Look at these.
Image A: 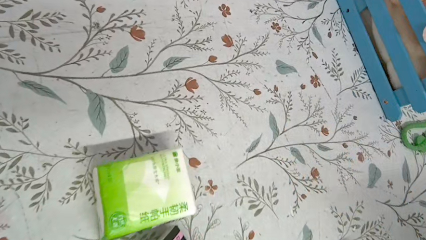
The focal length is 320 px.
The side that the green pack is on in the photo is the left.
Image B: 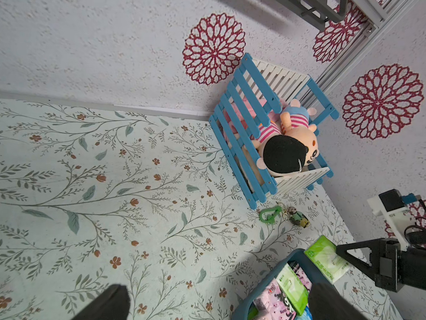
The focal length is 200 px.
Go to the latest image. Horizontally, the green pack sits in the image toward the right.
